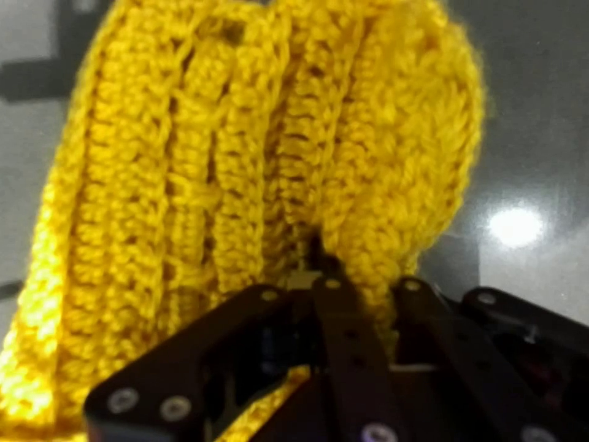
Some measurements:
<question>Please compare pixel [543, 252] and pixel [407, 67] and say which is nearer to the camera.</question>
<answer>pixel [407, 67]</answer>
<question>How far from the camera would you say pixel [59, 375] is? I need it in metres.</question>
<answer>0.123 meters</answer>
<question>What is the depth value of pixel [210, 231]? I need it in metres.</question>
<answer>0.138 meters</answer>
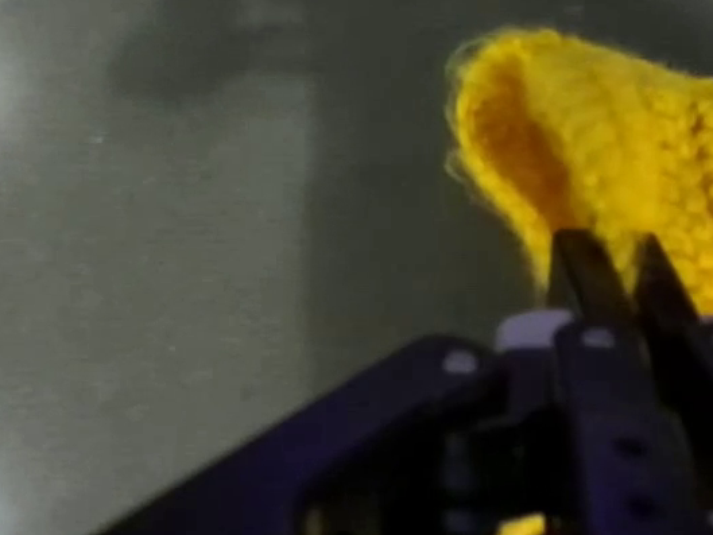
<question>Please compare pixel [603, 403] and pixel [690, 59] and say which is nearer to the camera.</question>
<answer>pixel [603, 403]</answer>
<question>How far from the camera would you say pixel [542, 223] is? I need it in metres.</question>
<answer>0.191 meters</answer>
<question>What is the depth value of pixel [616, 31]? I need it in metres.</question>
<answer>0.269 meters</answer>
